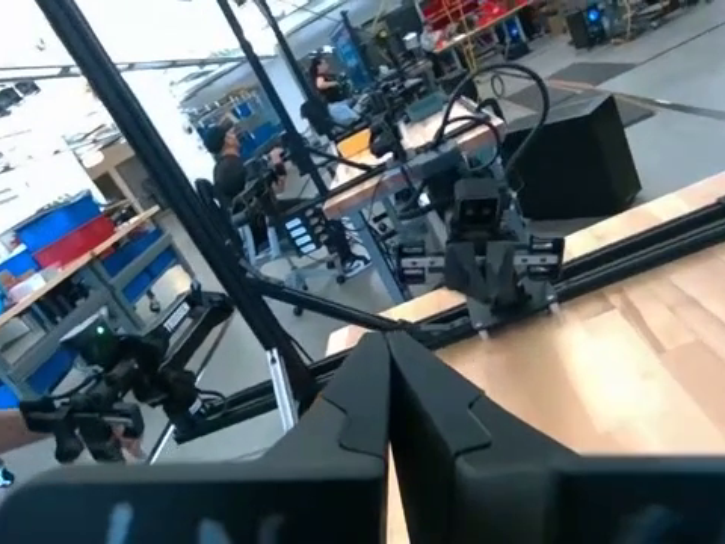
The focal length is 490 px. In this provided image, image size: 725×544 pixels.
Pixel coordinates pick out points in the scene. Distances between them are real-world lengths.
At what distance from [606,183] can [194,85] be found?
4088mm

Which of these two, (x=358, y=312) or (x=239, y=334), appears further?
(x=239, y=334)

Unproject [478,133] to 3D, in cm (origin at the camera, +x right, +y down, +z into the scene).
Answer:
(44.3, -53.2, 189.3)

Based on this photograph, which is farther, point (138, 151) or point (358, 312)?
point (358, 312)

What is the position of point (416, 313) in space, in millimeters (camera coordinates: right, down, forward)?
(94, 74, 875)

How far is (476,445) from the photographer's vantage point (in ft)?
0.197

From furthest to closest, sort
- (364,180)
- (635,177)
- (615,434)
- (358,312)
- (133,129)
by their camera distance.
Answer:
1. (635,177)
2. (364,180)
3. (358,312)
4. (133,129)
5. (615,434)

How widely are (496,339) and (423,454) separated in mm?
673

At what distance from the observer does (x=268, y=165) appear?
2.216 metres

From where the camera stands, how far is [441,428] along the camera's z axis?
0.066m

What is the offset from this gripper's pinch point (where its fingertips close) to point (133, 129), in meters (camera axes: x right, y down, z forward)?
(-0.321, -0.213, 0.545)

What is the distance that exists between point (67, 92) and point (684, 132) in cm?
539.8

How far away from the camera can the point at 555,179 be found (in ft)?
8.499

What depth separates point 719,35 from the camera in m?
4.275

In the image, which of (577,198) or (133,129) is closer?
(133,129)

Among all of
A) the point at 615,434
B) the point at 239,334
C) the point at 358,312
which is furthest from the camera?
the point at 239,334

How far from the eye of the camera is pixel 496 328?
0.738m

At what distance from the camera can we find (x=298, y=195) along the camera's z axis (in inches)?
91.00

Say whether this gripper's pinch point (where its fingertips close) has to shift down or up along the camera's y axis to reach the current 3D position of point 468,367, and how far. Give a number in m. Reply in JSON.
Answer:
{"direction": "down", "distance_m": 0.117}

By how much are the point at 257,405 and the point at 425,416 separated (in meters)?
0.825

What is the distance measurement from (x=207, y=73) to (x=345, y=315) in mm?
4918

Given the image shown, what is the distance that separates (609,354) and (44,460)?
363.6cm

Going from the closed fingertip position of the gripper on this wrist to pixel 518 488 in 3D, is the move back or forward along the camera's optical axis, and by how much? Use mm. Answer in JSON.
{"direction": "back", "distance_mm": 64}

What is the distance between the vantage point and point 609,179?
2.398 metres

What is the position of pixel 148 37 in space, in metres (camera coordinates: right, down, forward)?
(-2.071, -2.272, 4.602)

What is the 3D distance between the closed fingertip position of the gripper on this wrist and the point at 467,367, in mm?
613

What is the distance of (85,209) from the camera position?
3745 millimetres
